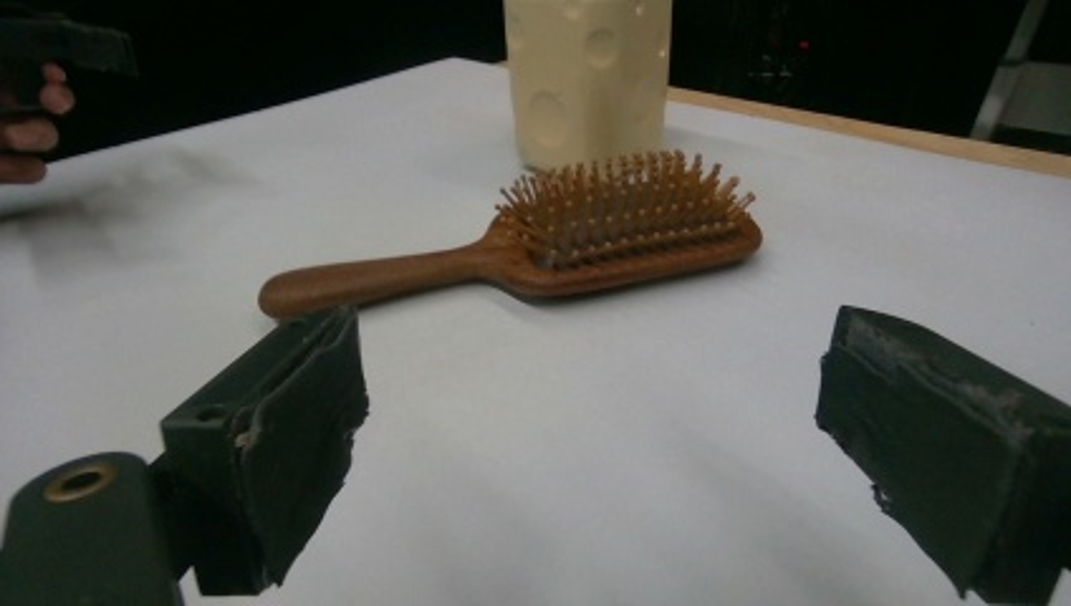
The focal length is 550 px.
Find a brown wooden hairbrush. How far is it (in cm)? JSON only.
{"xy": [604, 225], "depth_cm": 24.9}
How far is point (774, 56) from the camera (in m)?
1.725
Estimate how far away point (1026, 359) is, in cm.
20.2
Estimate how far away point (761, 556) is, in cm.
15.1
